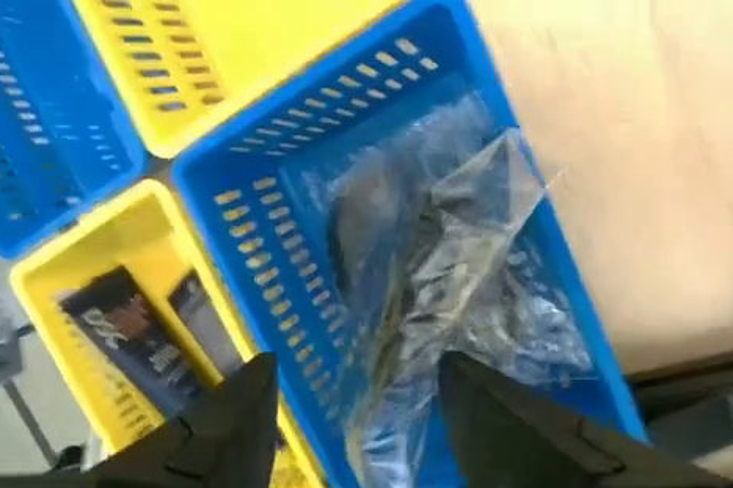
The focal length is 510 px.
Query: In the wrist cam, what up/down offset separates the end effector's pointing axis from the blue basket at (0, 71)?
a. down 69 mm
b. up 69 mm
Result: b. up 69 mm
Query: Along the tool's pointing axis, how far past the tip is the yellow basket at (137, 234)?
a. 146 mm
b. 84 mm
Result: a. 146 mm
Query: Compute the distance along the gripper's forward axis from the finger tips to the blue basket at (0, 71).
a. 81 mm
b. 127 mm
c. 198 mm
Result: c. 198 mm
